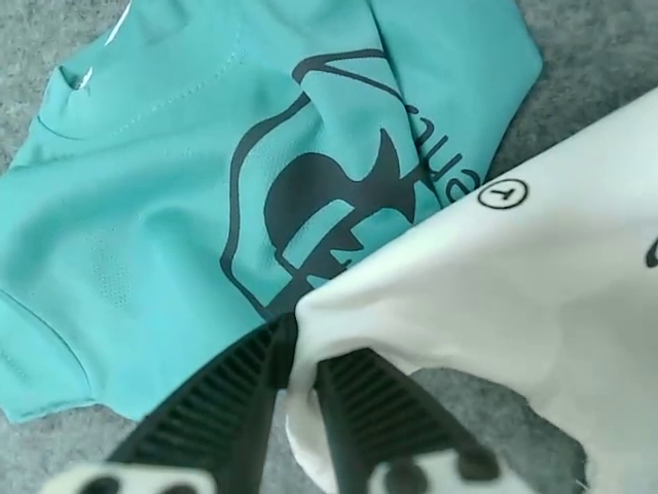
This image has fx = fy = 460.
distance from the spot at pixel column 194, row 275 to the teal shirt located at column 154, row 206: 28 mm
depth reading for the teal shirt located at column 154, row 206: 159 mm
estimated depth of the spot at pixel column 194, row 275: 156 mm
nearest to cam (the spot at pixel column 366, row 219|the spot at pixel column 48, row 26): The spot at pixel column 366, row 219
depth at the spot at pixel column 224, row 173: 154 mm
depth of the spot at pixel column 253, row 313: 153 mm
